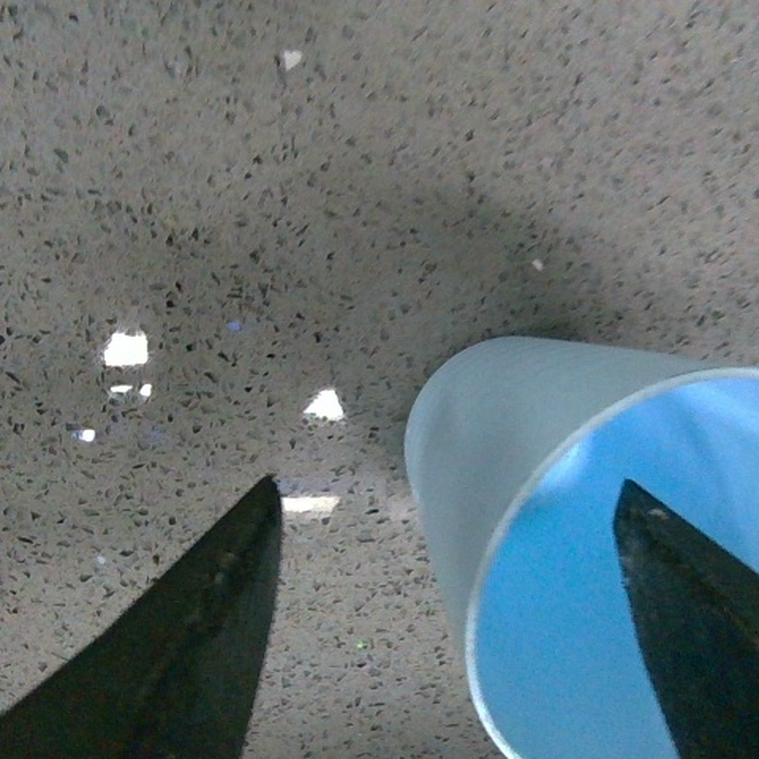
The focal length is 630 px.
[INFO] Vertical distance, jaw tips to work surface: 3 inches
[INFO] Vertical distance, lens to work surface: 6 inches
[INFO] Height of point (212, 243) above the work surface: 0 inches
